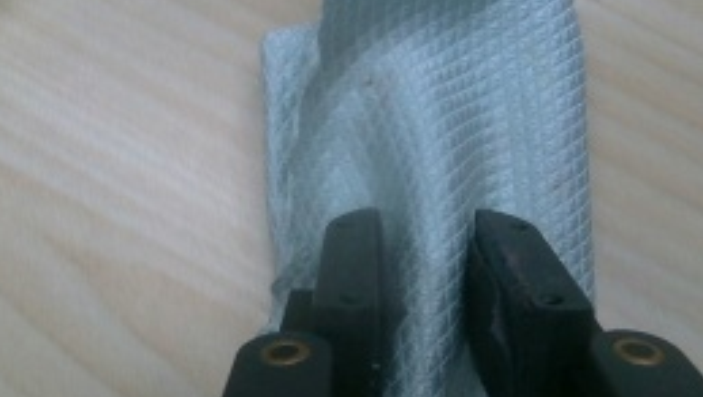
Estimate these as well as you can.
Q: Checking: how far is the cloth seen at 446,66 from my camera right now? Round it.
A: about 11 cm
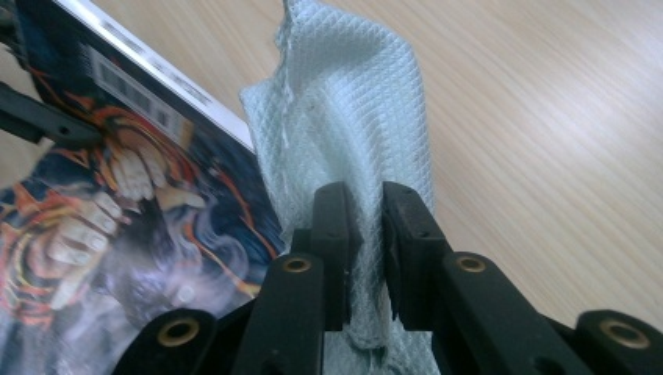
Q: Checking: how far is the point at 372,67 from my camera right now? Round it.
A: about 11 cm
